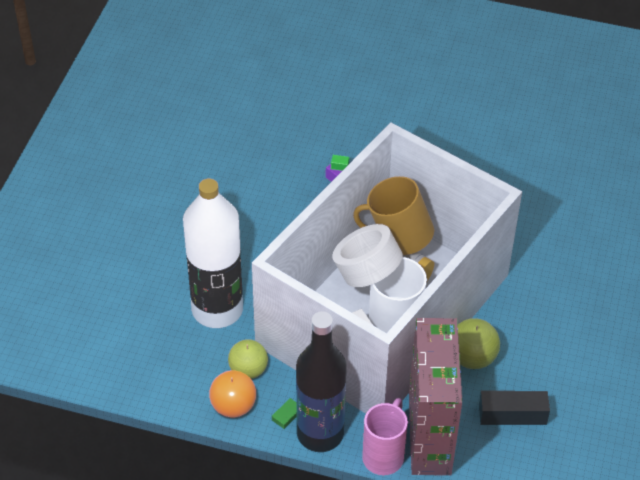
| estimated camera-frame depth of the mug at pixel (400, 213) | 2.47 meters. |
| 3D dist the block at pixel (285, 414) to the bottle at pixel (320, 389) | 0.18 meters. |
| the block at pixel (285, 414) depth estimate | 2.40 meters. |
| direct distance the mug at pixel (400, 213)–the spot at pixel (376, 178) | 0.12 meters. |
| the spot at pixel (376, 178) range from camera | 2.56 meters. |
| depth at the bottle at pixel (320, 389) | 2.24 meters. |
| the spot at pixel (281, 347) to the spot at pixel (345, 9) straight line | 0.88 meters. |
